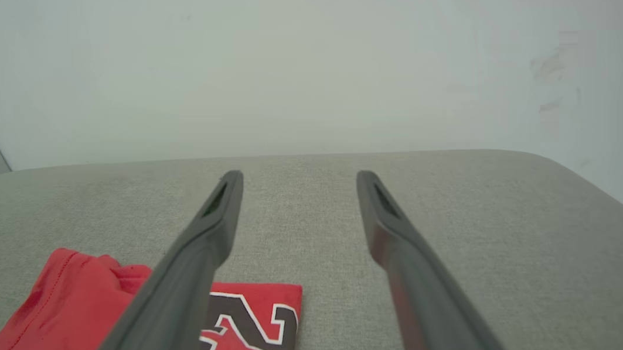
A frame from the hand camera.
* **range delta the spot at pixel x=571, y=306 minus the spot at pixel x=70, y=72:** -41.1 cm
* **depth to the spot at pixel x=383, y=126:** 63.2 cm
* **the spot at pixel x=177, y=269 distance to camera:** 6.7 cm
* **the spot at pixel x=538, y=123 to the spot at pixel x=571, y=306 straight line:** 49.7 cm
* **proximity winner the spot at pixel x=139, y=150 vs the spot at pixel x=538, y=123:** the spot at pixel x=538, y=123
